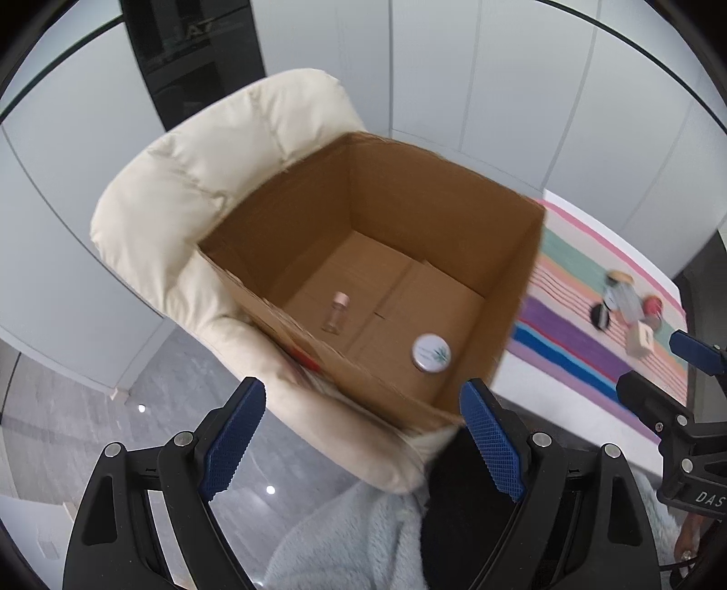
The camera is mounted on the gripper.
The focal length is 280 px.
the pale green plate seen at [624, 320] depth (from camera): Not in the image
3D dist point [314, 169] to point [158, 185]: 21.8 centimetres
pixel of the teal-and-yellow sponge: No teal-and-yellow sponge in this image
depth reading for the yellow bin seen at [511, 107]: Not visible
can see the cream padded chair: Yes
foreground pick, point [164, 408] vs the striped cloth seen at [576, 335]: The striped cloth seen at [576, 335]
